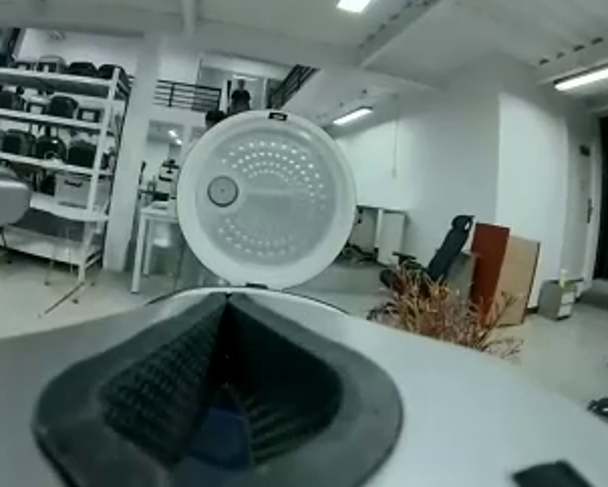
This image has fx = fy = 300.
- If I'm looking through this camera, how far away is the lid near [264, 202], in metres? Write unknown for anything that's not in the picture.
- 0.45 meters
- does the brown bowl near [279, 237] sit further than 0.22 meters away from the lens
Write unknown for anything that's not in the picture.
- unknown
